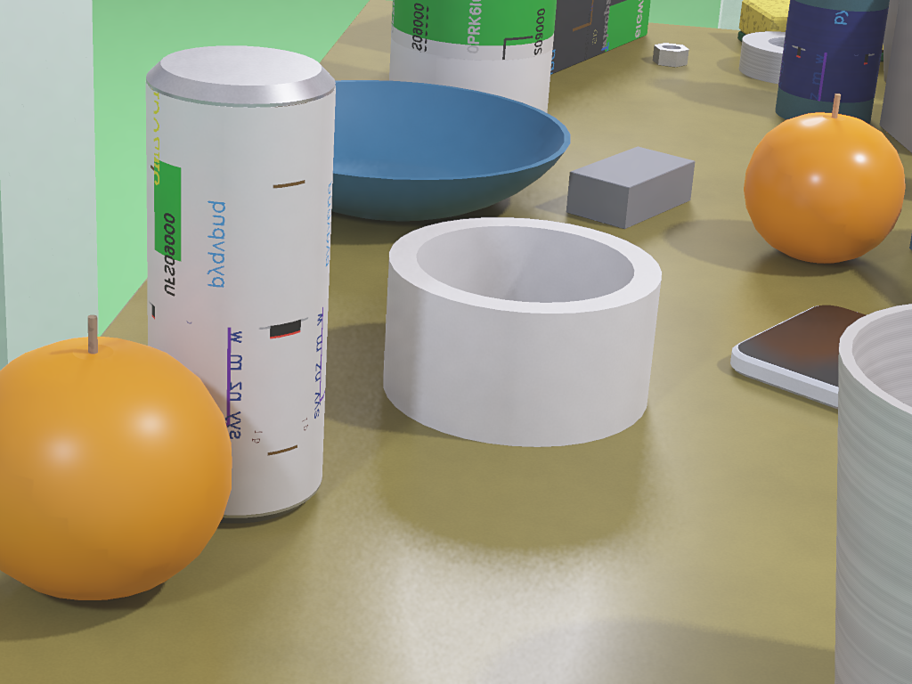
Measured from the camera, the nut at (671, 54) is 108.7 centimeters away.
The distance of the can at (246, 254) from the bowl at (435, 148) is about 38.9 centimeters.
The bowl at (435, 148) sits 86.4 centimeters from the camera.
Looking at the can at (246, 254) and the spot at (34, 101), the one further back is the spot at (34, 101).
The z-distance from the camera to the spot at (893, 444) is 38.5 centimeters.
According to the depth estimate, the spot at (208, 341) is 49.5 centimeters from the camera.
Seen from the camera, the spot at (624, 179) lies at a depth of 79.8 centimeters.
